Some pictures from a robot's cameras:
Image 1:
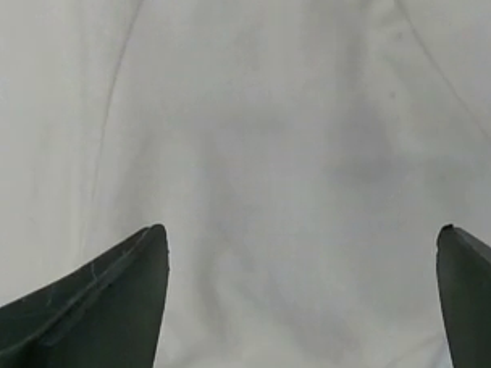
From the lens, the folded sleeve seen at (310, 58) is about 22.8 cm away.
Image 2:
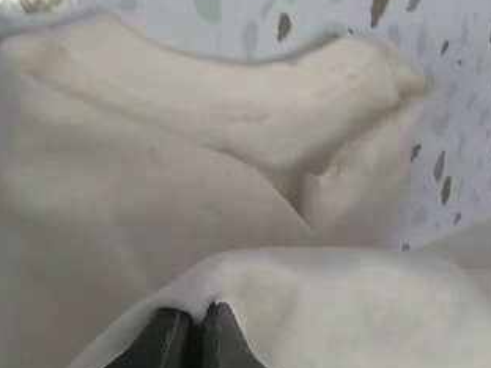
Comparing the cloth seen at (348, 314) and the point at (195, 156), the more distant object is the point at (195, 156).
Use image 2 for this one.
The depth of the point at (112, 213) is 21.9 cm.
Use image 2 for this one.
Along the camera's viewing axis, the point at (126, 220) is 22.4 cm out.
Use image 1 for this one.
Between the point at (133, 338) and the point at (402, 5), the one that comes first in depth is the point at (133, 338).
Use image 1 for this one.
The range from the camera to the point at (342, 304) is 24.8 cm.
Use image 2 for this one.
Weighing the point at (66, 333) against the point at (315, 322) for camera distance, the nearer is the point at (315, 322).
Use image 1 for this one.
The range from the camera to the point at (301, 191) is 24.1 cm.
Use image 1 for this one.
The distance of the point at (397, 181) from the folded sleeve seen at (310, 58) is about 5.5 cm.
